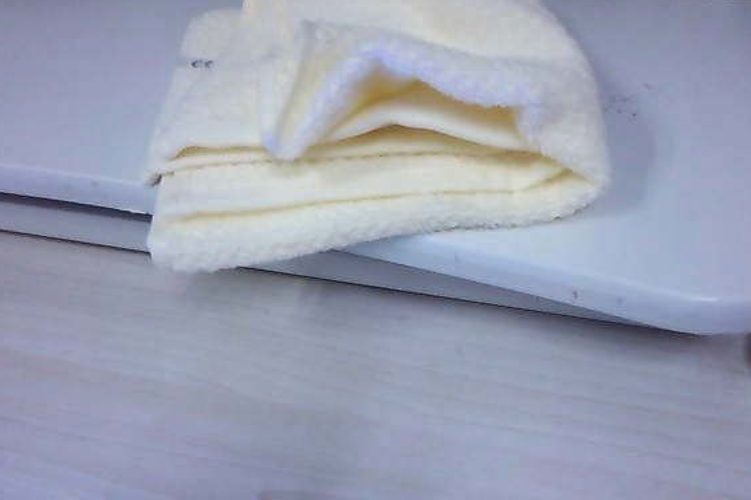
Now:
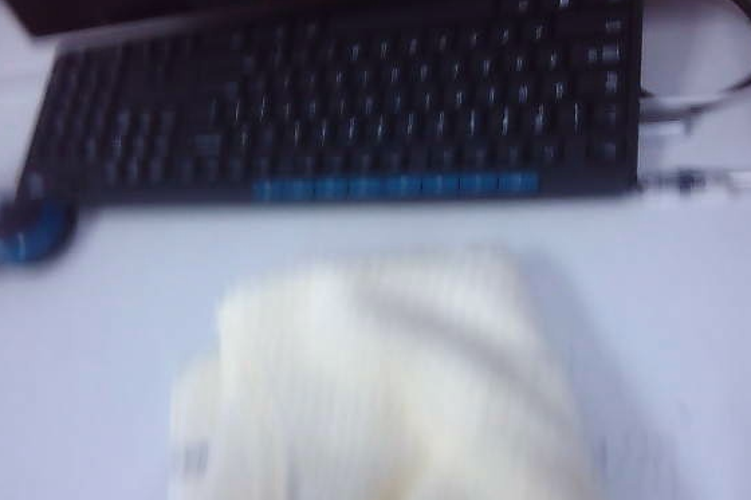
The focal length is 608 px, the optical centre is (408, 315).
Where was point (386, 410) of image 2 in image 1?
[396, 21]
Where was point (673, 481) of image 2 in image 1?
[633, 121]
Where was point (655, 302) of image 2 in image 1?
[633, 38]
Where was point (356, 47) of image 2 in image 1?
out of view
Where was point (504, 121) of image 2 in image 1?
out of view
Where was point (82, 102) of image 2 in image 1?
out of view
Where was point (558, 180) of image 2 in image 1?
out of view
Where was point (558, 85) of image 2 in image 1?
out of view
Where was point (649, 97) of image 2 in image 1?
out of view
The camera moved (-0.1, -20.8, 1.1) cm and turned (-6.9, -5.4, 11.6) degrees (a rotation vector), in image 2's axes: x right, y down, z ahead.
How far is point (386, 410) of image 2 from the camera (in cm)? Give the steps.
Same point in image 1: (396, 21)
Lens distortion: small
With the camera's turn undone = (396, 21) rotated by (6.9, 5.4, -11.6) degrees = (384, -71)
Shift in y = -71 - 410 = -481 px
Pixels from centre = -71 - 315 = -386 px
Depth = (focal length · move down - pixels from centre · move ahead) / shift = (608 · (-20.8) - (-386) · 1.1) / (-481) = (-12646.4 - (-424.6)) / (-481) = -12221.8 / (-481) = 25.4 cm
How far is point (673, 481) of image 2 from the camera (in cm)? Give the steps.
Same point in image 1: (633, 121)
Lens distortion: small
With the camera's turn undone = (633, 121) rotated by (6.9, 5.4, -11.6) degrees = (658, -25)
Shift in y = -25 - 481 = -506 px
Pixels from centre = -25 - 315 = -340 px
Depth = (focal length · move down - pixels from centre · move ahead) / shift = (608 · (-20.8) - (-340) · 1.1) / (-506) = (-12646.4 - (-374)) / (-506) = -12272.4 / (-506) = 24.3 cm
